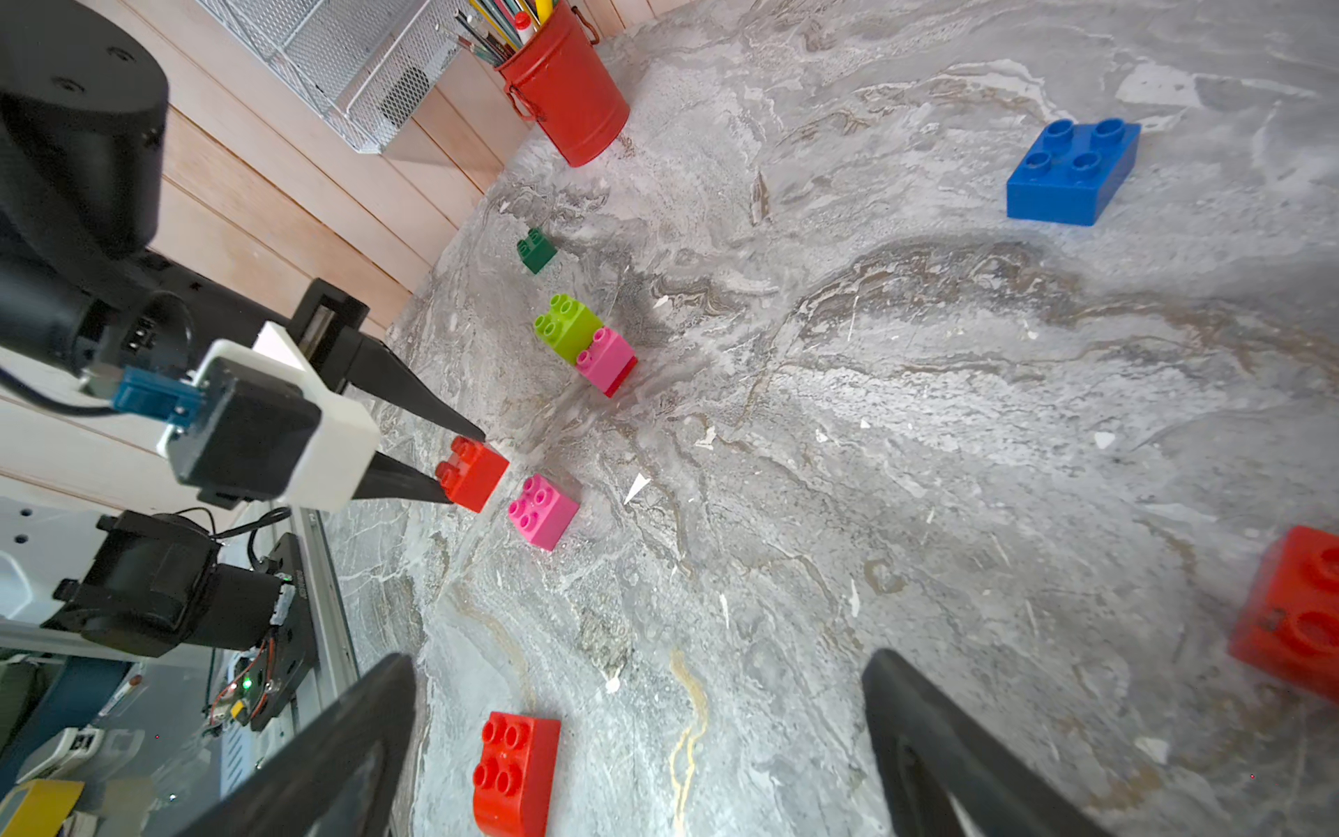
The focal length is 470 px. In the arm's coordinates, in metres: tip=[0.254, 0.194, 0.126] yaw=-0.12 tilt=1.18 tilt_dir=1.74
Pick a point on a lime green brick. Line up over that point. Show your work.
Lime green brick: at (569, 326)
Spot straight below the gripper: (821, 725)
Offset right in the picture ≈ -0.096 m
Offset up in the picture ≈ 0.194 m
Picture right, in the arm's axes = (cos(yaw), sin(yaw)) = (cos(-0.12), sin(-0.12)) = (0.993, -0.120)
Picture up, in the arm's axes = (-sin(yaw), cos(yaw)) = (0.120, 0.993)
Move = offset right * picture right + offset up * picture up = -0.096 * (0.993, -0.120) + 0.194 * (0.120, 0.993) = (-0.072, 0.204) m
Goal = tip + move = (0.254, 0.194) + (-0.072, 0.204) = (0.182, 0.398) m
Distance to move = sqrt((-0.072)^2 + 0.204^2) = 0.216 m
Lined up to begin with (within 0.02 m)? 0.216 >= 0.02, so no
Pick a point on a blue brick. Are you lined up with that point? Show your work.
Blue brick: at (1076, 164)
Spot straight below the gripper: (821, 725)
Offset right in the picture ≈ 0.148 m
Offset up in the picture ≈ 0.175 m
Picture right, in the arm's axes = (cos(yaw), sin(yaw)) = (cos(-0.12), sin(-0.12)) = (0.993, -0.120)
Picture up, in the arm's axes = (-sin(yaw), cos(yaw)) = (0.120, 0.993)
Move = offset right * picture right + offset up * picture up = 0.148 * (0.993, -0.120) + 0.175 * (0.120, 0.993) = (0.168, 0.156) m
Goal = tip + move = (0.254, 0.194) + (0.168, 0.156) = (0.422, 0.350) m
Distance to move = sqrt(0.168^2 + 0.156^2) = 0.229 m
Lined up (within 0.02 m)? 0.229 >= 0.02, so no
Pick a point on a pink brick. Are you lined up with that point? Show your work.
Pink brick: at (541, 513)
Spot straight below the gripper: (821, 725)
Offset right in the picture ≈ -0.143 m
Offset up in the picture ≈ 0.106 m
Picture right, in the arm's axes = (cos(yaw), sin(yaw)) = (cos(-0.12), sin(-0.12)) = (0.993, -0.120)
Picture up, in the arm's axes = (-sin(yaw), cos(yaw)) = (0.120, 0.993)
Move = offset right * picture right + offset up * picture up = -0.143 * (0.993, -0.120) + 0.106 * (0.120, 0.993) = (-0.129, 0.122) m
Goal = tip + move = (0.254, 0.194) + (-0.129, 0.122) = (0.125, 0.316) m
Distance to move = sqrt((-0.129)^2 + 0.122^2) = 0.178 m
Lined up (within 0.02 m)? 0.178 >= 0.02, so no
